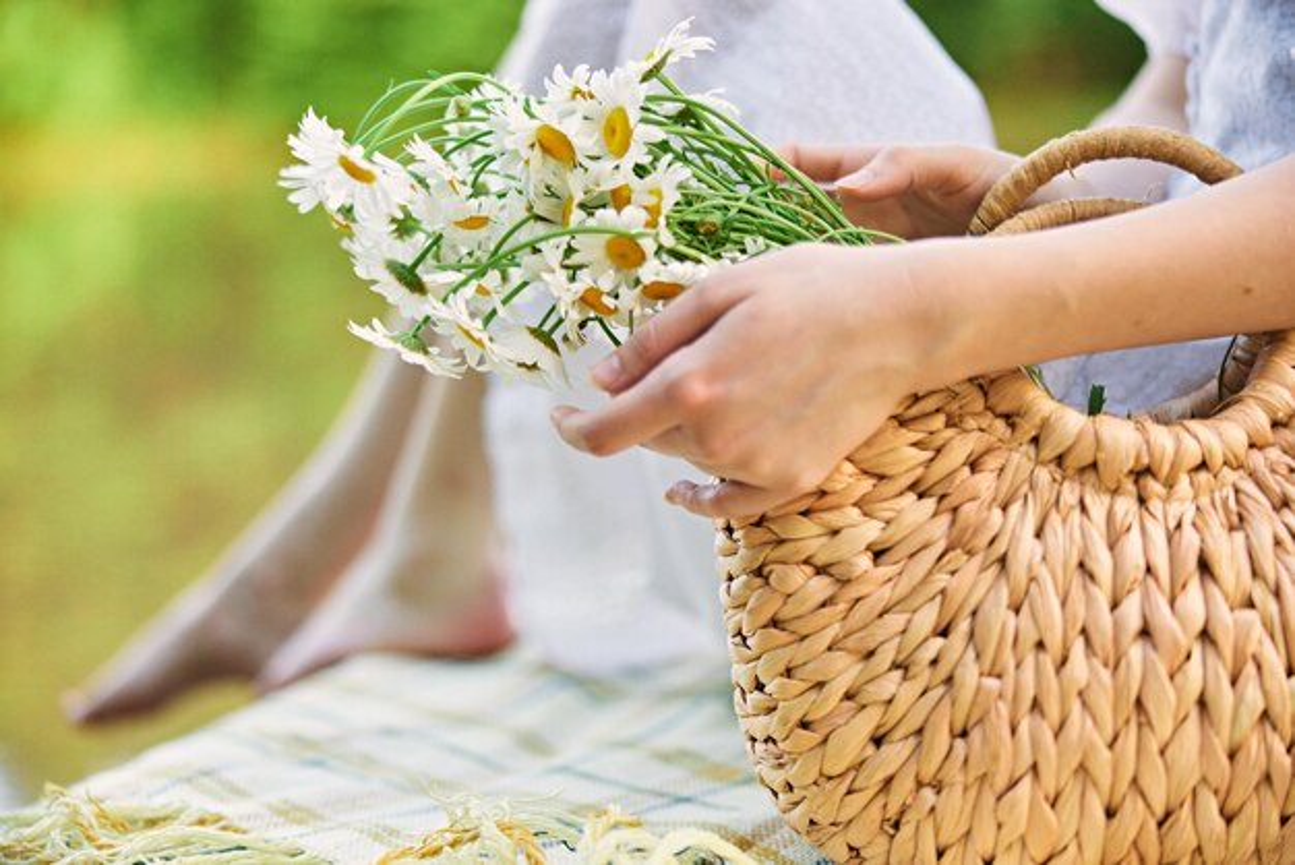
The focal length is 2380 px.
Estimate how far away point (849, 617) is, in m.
1.01
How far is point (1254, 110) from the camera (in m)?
1.29
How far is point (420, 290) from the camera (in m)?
1.03
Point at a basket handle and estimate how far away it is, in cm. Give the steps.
Position in the image: (1097, 152)
Edge pixels: (981, 203), (1221, 154)
Size in the image = √((1221 - 981)² + (203 - 154)²) = 245 px
Physical size ≈ 11.3 cm
Depth = focal length · physical size / size in the image = 2380 · 11.3 / 245 = 109.8 cm
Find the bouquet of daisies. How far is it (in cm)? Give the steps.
Position in the image: (547, 205)
Edge pixels: (303, 210), (820, 189)
Size in the image = √((820 - 303)² + (210 - 189)²) = 517 px
Physical size ≈ 22.3 cm
Depth = focal length · physical size / size in the image = 2380 · 22.3 / 517 = 102.7 cm
